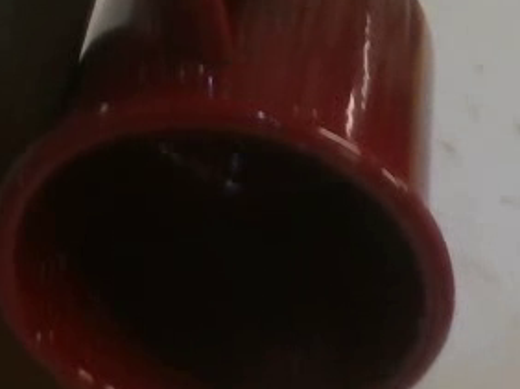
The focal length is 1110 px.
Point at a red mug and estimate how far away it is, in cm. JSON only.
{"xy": [220, 260], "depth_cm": 31.0}
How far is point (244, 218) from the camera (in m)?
0.319
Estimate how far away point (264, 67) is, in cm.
21.6
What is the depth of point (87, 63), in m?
0.242
